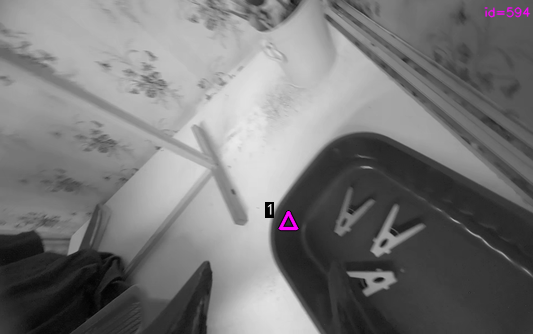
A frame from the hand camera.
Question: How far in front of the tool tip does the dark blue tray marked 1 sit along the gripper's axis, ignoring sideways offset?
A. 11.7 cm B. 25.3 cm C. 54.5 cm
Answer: A. 11.7 cm

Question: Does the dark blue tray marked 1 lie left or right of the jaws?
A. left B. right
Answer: B. right

